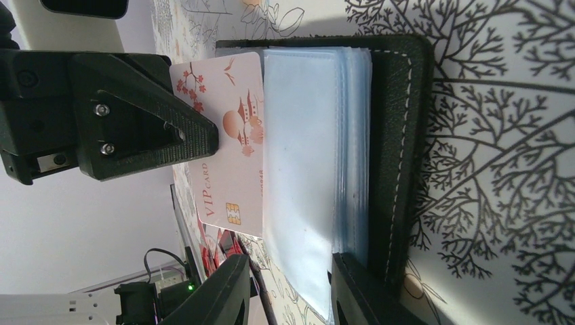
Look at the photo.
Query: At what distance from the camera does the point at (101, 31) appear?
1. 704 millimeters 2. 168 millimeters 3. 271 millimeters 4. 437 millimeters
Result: 2
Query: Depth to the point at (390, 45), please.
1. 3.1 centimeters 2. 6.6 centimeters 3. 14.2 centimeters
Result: 2
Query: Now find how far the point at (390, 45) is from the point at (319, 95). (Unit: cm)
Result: 2.4 centimeters
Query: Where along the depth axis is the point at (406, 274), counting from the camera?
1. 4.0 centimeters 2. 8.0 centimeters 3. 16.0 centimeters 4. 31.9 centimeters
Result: 2
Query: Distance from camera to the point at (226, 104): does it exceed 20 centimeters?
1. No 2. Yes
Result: 1
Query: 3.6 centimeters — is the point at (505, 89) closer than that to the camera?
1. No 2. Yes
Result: 1
